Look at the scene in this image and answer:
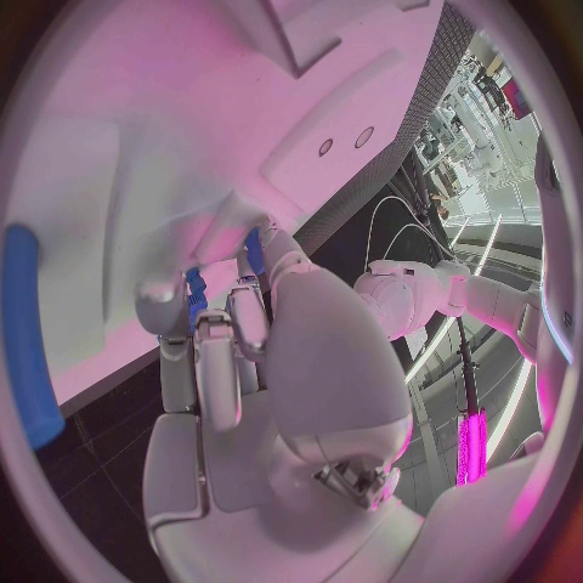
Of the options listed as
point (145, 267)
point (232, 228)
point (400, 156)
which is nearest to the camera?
point (145, 267)

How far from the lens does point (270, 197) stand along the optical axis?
0.383 feet

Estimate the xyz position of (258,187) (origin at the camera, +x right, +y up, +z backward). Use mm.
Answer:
(-19, 55, -99)

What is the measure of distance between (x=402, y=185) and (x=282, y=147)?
753mm

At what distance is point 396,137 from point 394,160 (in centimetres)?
13.8

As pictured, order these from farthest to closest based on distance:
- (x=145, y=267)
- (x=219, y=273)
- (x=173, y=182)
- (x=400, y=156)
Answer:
(x=400, y=156)
(x=219, y=273)
(x=145, y=267)
(x=173, y=182)

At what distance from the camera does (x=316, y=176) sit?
0.413 feet

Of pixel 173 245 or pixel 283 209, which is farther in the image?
pixel 283 209

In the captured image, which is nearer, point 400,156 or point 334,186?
point 334,186

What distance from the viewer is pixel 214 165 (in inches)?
2.49

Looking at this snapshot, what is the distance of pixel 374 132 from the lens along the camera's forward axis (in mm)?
115

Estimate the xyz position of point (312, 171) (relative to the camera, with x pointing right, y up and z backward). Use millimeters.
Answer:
(21, 76, -116)

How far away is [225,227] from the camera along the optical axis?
3.98 inches

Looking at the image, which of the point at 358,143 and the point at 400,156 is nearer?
the point at 358,143

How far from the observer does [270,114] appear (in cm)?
5.8

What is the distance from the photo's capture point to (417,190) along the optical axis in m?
0.490

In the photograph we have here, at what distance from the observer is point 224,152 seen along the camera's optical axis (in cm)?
6.1

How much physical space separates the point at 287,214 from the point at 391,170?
1.255ft

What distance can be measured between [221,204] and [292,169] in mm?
49

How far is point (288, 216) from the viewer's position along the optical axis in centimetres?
16.8

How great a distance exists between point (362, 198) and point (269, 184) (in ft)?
1.289

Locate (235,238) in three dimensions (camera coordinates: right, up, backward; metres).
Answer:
(-0.040, 0.033, -0.120)

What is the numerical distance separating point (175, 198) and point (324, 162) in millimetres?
109
